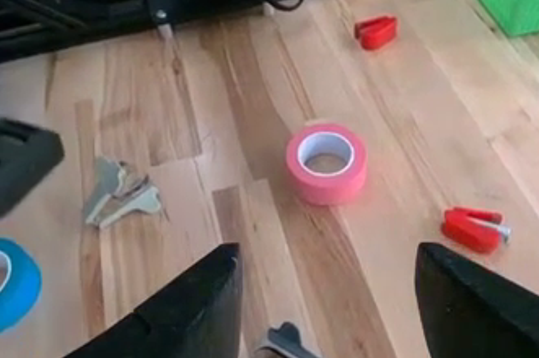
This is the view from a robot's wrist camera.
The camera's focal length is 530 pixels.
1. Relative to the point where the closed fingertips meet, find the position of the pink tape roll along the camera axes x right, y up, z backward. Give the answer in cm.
(1.5, 0.8, -27.3)
